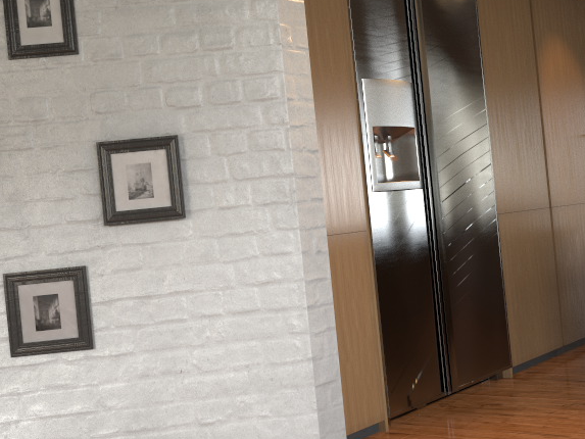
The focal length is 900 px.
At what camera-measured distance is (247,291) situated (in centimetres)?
378

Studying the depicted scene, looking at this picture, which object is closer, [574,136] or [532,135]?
[532,135]

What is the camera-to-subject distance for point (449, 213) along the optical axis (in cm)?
596

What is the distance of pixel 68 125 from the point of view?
3.79m

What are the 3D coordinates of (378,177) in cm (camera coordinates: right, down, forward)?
(54, -27, 569)

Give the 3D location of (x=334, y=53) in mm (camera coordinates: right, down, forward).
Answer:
(242, -955, 5196)

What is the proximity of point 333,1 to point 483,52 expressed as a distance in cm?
171

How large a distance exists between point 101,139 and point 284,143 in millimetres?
745

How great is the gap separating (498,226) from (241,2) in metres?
3.29

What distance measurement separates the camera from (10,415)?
12.4 feet

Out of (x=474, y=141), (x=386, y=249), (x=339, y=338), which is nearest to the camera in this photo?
(x=339, y=338)

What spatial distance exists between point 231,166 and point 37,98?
830 mm

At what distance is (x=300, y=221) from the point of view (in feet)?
12.4

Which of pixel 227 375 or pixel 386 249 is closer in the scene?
pixel 227 375

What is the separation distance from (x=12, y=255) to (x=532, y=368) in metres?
4.27

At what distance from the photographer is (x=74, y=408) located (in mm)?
3794

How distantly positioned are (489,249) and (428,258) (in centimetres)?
79

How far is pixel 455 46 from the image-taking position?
618cm

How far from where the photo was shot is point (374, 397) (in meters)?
5.24

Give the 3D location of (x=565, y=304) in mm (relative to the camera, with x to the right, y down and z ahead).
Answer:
(2209, 693, 7187)

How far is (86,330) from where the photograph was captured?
12.4 ft

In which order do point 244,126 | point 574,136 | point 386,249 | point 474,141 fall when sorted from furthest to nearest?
point 574,136, point 474,141, point 386,249, point 244,126
